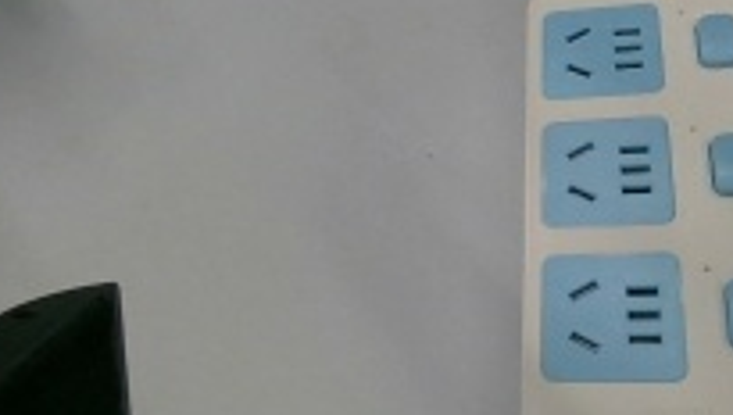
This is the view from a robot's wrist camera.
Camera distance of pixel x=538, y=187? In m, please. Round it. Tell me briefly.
Around 0.21 meters.
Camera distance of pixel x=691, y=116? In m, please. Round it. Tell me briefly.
Around 0.21 meters.
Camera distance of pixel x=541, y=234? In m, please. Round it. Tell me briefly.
Around 0.20 meters.
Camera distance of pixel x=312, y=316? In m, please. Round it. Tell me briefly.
Around 0.24 meters.
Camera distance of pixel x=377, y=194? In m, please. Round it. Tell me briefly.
Around 0.26 meters.
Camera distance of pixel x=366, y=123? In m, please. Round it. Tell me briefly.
Around 0.28 meters.
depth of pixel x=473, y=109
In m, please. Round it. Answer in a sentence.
Its depth is about 0.26 meters.
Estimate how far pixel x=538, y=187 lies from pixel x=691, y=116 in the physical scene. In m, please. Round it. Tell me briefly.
About 0.05 meters apart.
